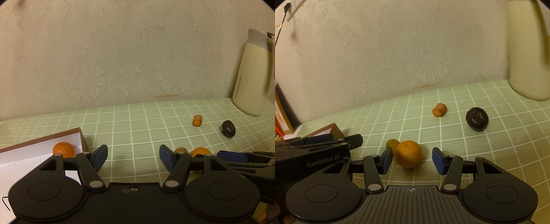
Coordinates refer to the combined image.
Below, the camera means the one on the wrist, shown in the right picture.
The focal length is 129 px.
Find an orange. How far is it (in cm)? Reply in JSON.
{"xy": [409, 153], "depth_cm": 16.4}
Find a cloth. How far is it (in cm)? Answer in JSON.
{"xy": [498, 155], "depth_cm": 14.6}
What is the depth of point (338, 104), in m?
0.446
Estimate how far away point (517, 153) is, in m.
0.133
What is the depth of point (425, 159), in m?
0.185
